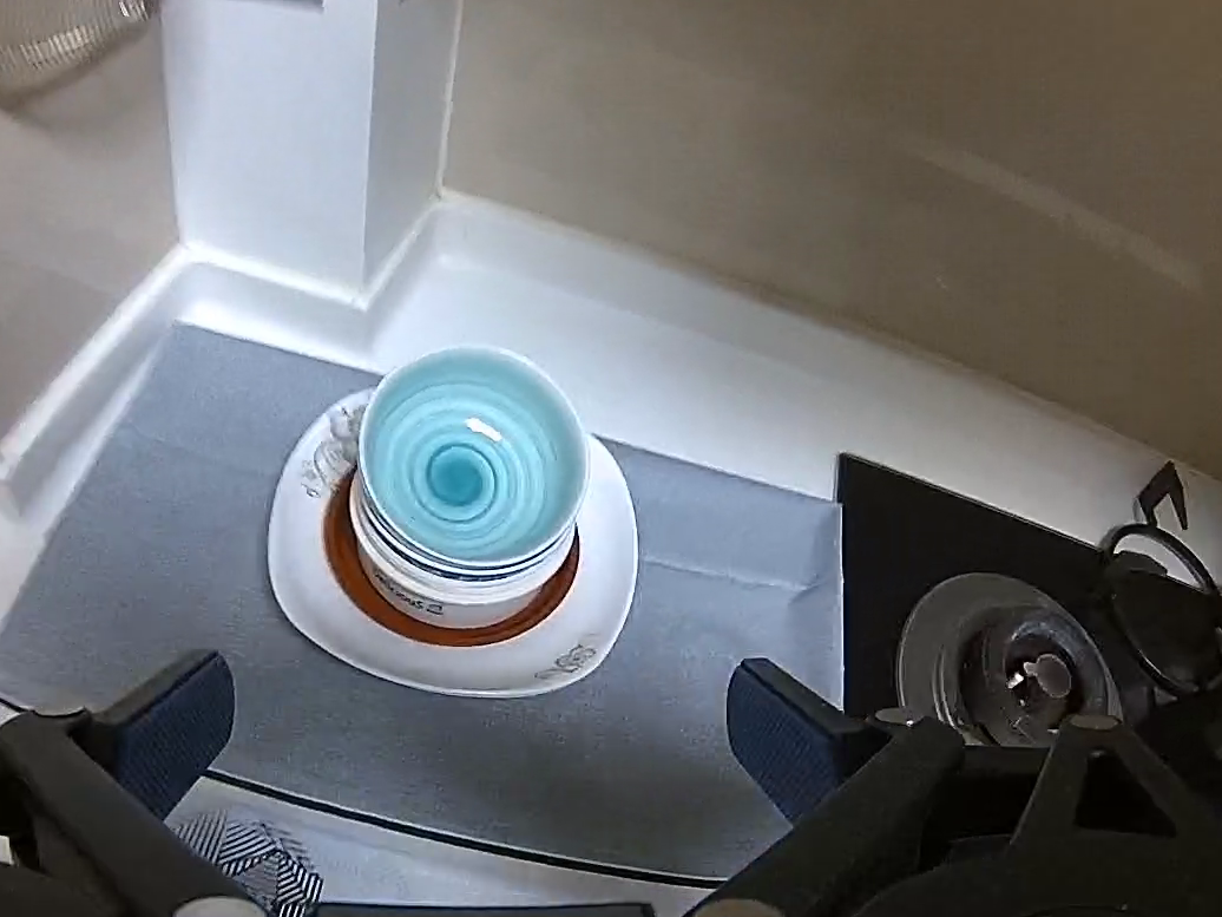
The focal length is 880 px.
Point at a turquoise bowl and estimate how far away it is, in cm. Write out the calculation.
Position in the image: (474, 452)
Edges: (360, 460), (587, 460)
Size in the image = 587 - 360 = 227 px
True size ≈ 12.1 cm
Distance from the camera = focal length · true size / size in the image = 880 · 12.1 / 227 = 46.9 cm
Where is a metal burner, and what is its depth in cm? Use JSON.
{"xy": [992, 660], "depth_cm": 48.2}
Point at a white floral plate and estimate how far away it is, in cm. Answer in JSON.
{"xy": [572, 639], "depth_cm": 48.2}
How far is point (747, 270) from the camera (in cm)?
64.7
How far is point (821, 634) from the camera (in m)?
0.518
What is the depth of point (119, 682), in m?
0.443
